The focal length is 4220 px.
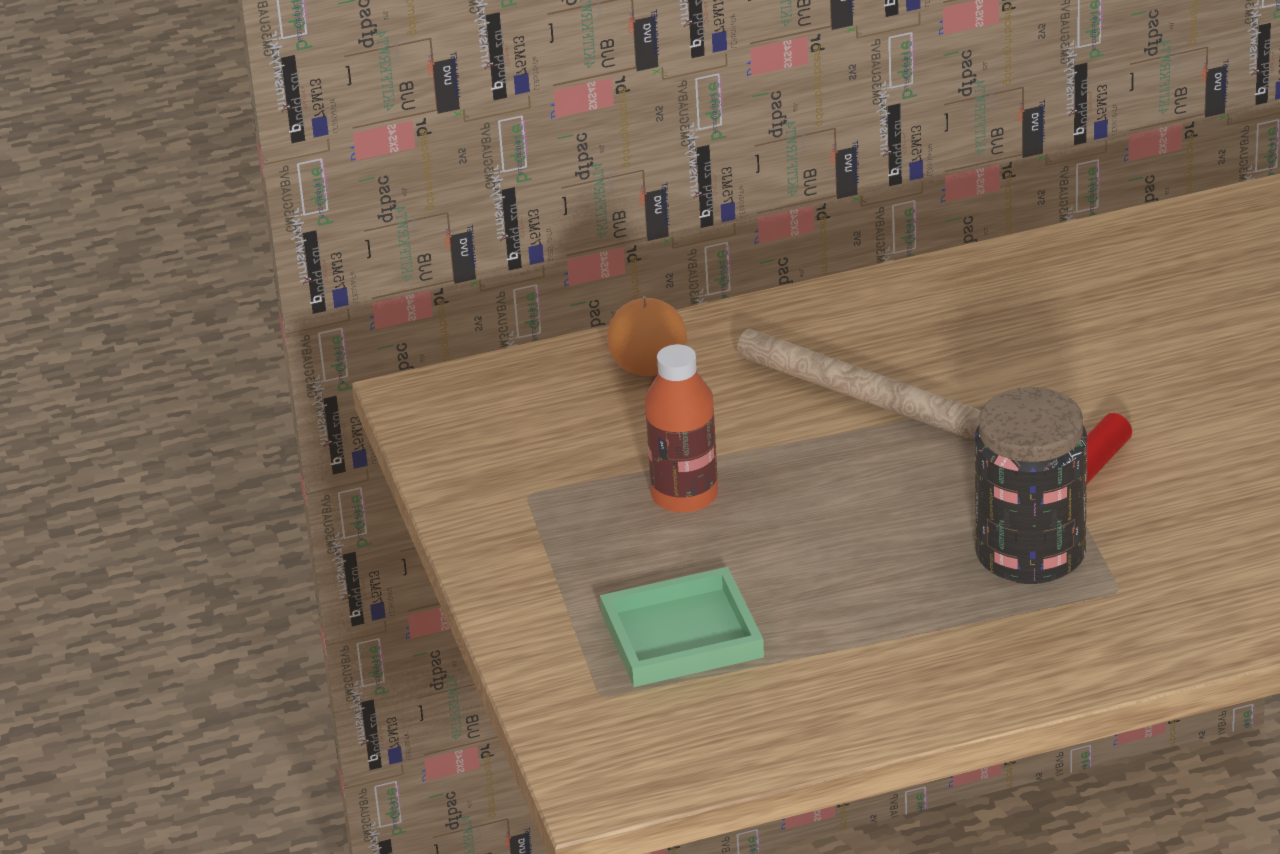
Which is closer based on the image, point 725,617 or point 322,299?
point 725,617

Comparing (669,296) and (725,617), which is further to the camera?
(669,296)

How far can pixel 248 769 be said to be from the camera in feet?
14.607

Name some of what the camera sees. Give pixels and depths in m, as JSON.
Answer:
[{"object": "jar", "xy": [1030, 485], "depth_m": 3.176}, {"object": "tray", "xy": [681, 626], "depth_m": 3.220}]

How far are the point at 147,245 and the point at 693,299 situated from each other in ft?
4.984

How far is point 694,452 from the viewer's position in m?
3.302

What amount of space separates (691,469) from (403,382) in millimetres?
307

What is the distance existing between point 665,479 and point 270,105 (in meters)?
0.551

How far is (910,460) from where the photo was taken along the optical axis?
132.79 inches

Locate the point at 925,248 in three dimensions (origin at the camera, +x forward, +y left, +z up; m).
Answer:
(3.924, -0.265, 0.166)

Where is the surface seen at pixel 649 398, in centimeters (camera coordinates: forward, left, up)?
(329.3, -0.7, 2.2)

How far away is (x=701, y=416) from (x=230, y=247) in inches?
79.95

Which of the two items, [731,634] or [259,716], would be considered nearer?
[731,634]

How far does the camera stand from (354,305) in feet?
12.360

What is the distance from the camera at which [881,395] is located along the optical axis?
341.2 centimetres

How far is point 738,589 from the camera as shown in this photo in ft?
10.588

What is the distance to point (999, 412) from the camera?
3.196 m

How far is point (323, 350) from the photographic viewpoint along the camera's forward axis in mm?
3785
